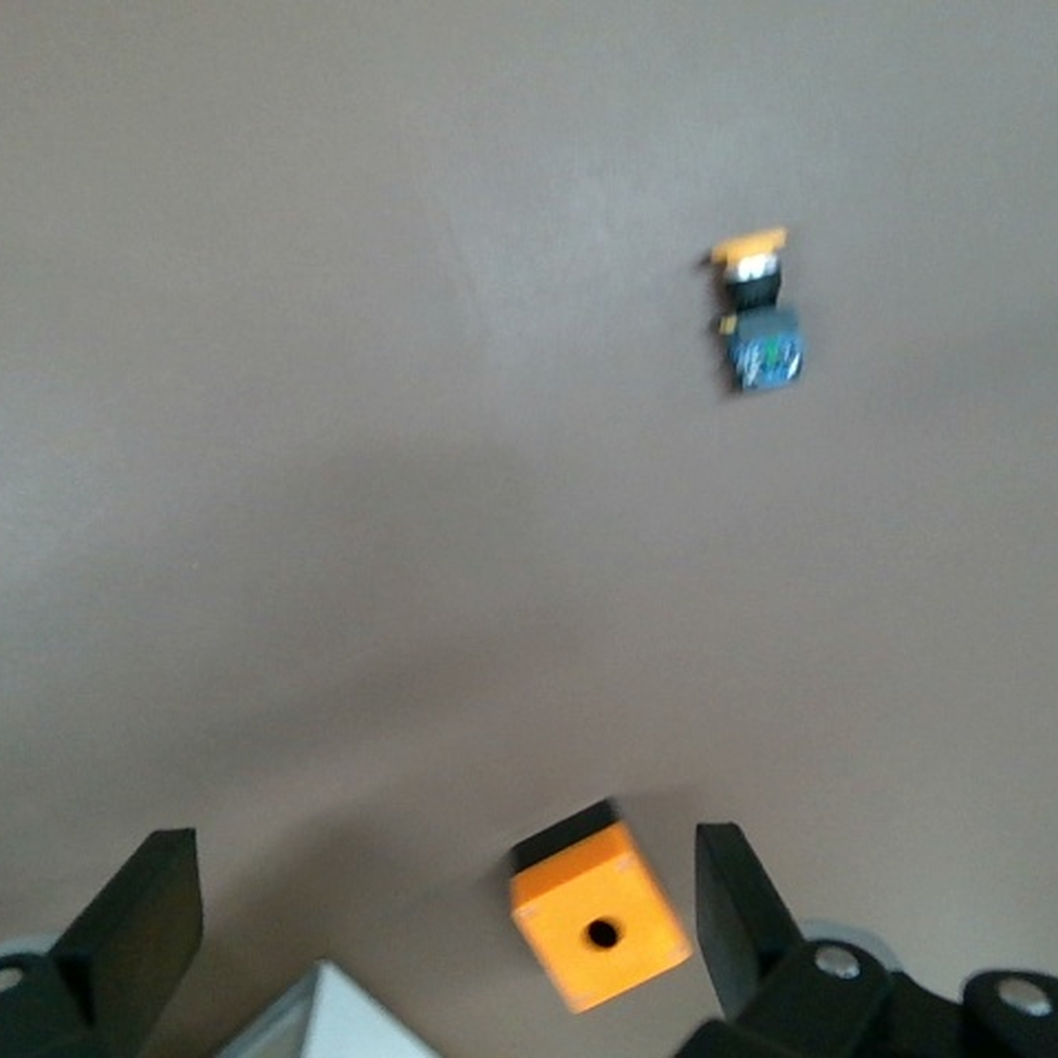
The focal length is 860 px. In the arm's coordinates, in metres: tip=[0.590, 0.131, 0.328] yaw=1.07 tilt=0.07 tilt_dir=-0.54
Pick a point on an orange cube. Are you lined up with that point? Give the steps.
Orange cube: pixel (598, 935)
Where the gripper would land: (480, 529)
Offset right in the image: about 0.065 m
Offset up in the image: about -0.232 m
Image right, in the arm's axes = (cos(yaw), sin(yaw)) = (cos(1.07), sin(1.07)) = (0.480, 0.877)
Image up, in the arm's axes = (-sin(yaw), cos(yaw)) = (-0.877, 0.480)
Move = offset right * image right + offset up * image up = 0.065 * (0.480, 0.877) + (-0.232) * (-0.877, 0.480) = (0.235, -0.054) m
Goal = tip + move = (0.590, 0.131) + (0.235, -0.054) = (0.825, 0.077) m
Length of the move = sqrt(0.235^2 + (-0.054)^2) = 0.241 m
Lined up (within 0.02 m)? 0.241 >= 0.02, so no
